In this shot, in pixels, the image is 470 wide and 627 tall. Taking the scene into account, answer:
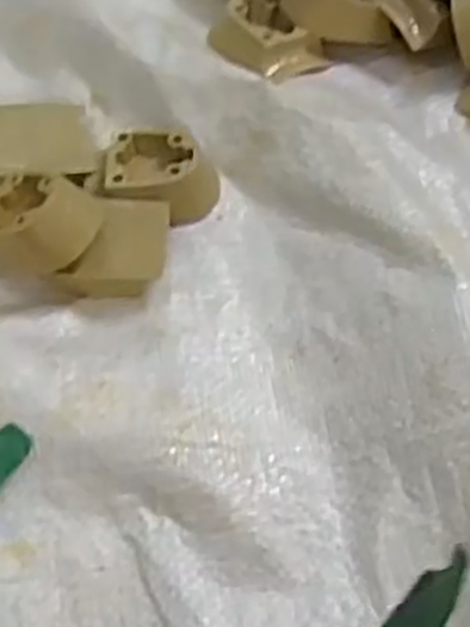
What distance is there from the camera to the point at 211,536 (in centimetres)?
31.9

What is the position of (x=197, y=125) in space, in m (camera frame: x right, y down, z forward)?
(-0.017, -0.084, 0.419)

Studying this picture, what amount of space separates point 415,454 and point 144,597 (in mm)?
109

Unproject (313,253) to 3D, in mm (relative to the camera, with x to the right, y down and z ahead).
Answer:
(32, -24, 381)

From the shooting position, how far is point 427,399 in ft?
1.094

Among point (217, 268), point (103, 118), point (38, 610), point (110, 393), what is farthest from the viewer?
point (103, 118)

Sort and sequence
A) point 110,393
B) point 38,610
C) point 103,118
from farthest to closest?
1. point 103,118
2. point 110,393
3. point 38,610

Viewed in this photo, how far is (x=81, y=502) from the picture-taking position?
12.86 inches

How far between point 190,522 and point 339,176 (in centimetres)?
15.7

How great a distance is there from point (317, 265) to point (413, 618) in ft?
0.588

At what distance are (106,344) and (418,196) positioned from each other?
142 millimetres

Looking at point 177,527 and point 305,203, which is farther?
point 305,203

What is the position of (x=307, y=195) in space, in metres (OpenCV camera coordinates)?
(0.030, -0.049, 0.388)

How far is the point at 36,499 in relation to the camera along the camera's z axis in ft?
1.073

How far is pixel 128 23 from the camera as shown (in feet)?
1.424

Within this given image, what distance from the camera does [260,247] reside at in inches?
15.40

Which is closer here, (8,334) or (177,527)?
(177,527)

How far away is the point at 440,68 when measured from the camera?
450 mm

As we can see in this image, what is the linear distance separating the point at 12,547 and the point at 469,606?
15.9cm

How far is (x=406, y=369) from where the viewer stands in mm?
342

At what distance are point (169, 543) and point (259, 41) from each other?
23.4 cm

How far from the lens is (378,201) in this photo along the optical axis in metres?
0.375

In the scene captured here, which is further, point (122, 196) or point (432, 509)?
point (122, 196)
